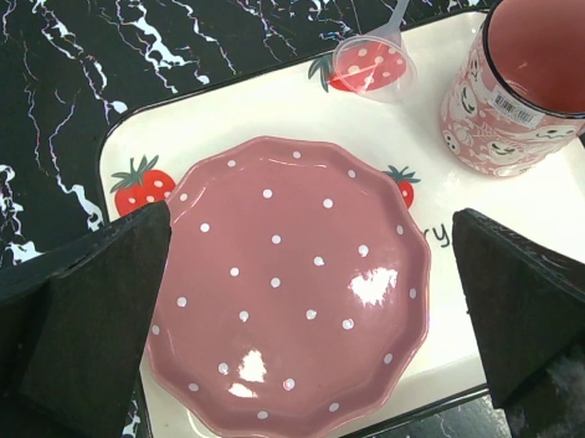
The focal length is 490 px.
Input: Stitching this image onto the right end of a panorama, would the pink cup sit nearer the stitch line than the far edge?
Output: no
Input: Which side edge of the image, right or left, would the strawberry-print tray at (559,205) reach if pushed sideways along the longest route out?
Output: left
